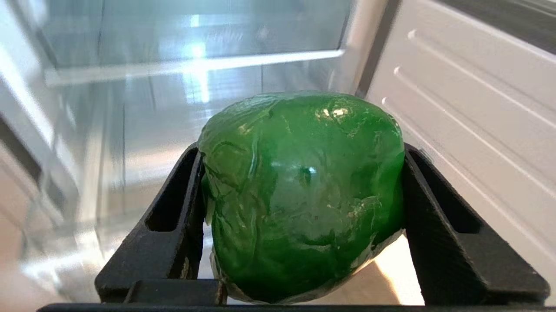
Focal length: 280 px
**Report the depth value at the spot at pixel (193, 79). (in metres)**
Estimated at 0.501 metres.

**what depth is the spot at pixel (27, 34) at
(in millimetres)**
About 353 millimetres from the camera.

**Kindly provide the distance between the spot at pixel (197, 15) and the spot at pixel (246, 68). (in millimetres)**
Roughly 134 millimetres in a straight line.

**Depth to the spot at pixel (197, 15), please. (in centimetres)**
I'd say 42.8 centimetres.

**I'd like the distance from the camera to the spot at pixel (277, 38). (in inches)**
It's about 20.4 inches away.

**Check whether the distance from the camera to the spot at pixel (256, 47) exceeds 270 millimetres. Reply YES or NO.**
YES

